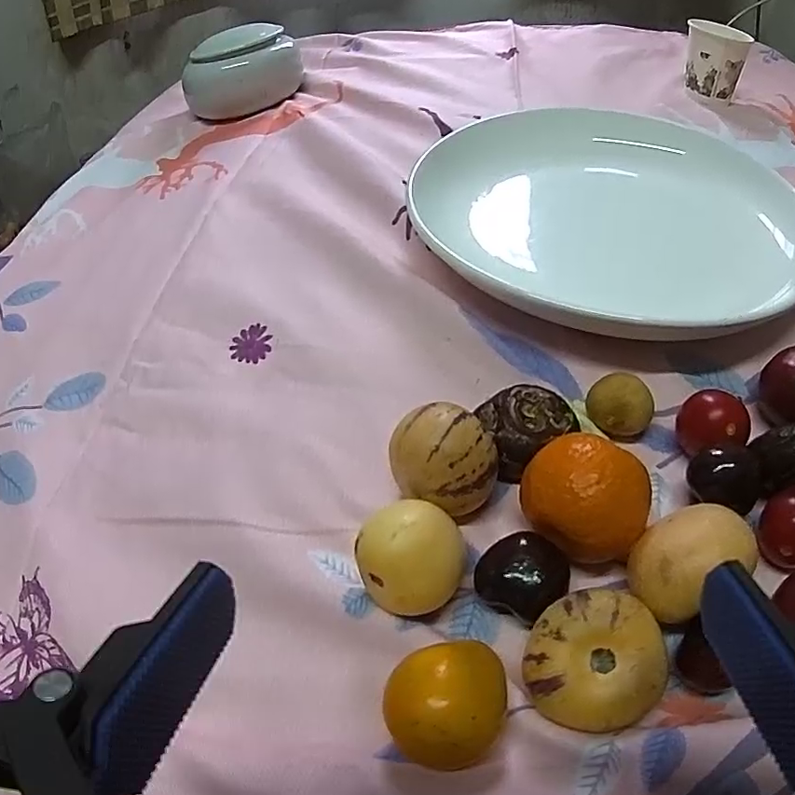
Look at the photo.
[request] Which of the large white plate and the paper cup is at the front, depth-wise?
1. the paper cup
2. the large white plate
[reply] 2
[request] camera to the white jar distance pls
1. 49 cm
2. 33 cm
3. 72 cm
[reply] 1
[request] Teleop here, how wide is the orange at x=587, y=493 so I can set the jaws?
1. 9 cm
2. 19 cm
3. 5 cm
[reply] 3
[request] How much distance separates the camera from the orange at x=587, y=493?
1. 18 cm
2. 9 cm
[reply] 1
